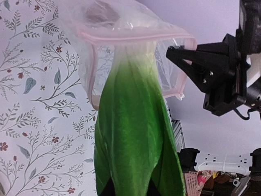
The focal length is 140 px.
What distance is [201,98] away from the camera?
0.548 m

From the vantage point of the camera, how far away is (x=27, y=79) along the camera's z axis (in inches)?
8.06

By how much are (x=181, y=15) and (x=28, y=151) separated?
619mm

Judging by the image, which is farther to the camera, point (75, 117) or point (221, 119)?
point (221, 119)

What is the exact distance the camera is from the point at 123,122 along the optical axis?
0.074 metres

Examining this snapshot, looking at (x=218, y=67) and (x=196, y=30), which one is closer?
(x=218, y=67)

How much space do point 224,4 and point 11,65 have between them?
2.054ft

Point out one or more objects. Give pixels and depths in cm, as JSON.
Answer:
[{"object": "bok choy", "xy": [130, 135], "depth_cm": 7.1}]

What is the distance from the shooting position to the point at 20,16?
185mm

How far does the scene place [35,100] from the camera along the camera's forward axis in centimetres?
21.5

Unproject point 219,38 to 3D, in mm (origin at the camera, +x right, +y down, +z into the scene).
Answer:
(327, -217, 407)

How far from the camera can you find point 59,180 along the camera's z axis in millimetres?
228

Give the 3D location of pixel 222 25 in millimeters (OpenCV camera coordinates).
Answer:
(331, -259, 378)

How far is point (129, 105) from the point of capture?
8.0 cm

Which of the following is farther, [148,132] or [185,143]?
[185,143]

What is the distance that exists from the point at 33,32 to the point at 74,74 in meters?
0.129

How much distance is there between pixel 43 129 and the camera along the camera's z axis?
0.222 metres

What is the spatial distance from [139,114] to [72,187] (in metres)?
0.284
